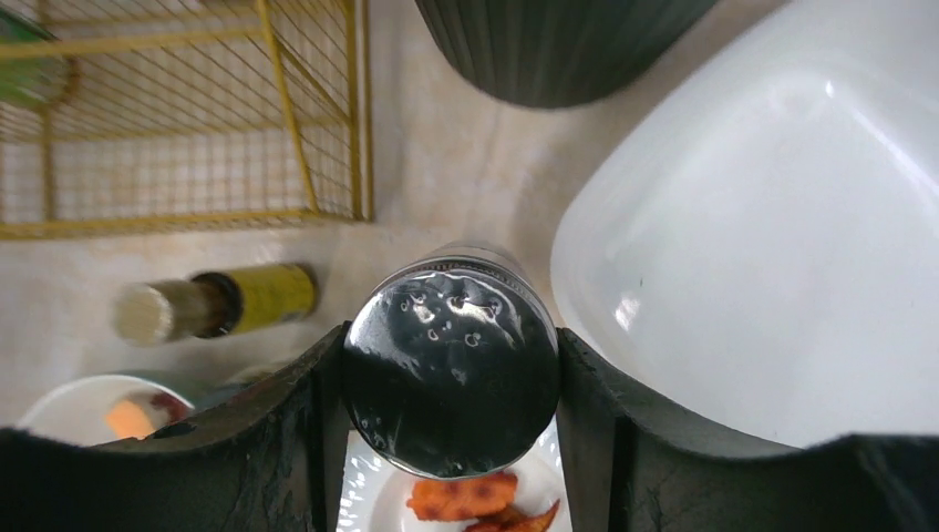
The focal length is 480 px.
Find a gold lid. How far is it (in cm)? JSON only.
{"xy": [161, 309], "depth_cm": 20.3}
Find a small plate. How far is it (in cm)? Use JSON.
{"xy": [377, 482], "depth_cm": 32.1}
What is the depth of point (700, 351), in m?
0.336
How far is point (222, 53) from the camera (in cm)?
35.3
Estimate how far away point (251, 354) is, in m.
0.359
